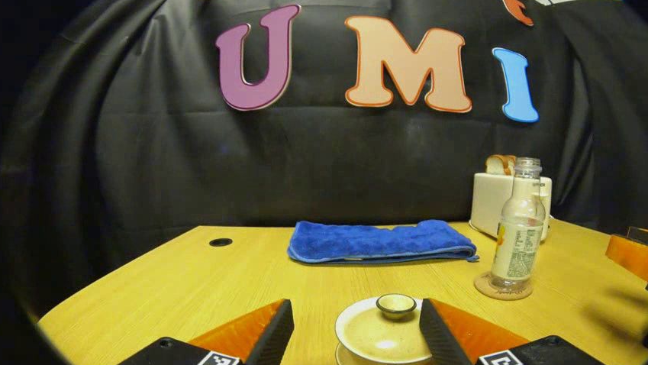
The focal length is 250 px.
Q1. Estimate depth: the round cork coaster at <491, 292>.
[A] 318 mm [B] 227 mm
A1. B

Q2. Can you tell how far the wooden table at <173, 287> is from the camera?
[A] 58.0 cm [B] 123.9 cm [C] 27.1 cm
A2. C

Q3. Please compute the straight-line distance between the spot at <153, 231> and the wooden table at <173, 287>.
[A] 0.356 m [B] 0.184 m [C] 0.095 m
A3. A

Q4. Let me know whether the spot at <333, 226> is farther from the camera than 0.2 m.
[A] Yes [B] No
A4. A

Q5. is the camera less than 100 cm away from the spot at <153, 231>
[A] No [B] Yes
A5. B

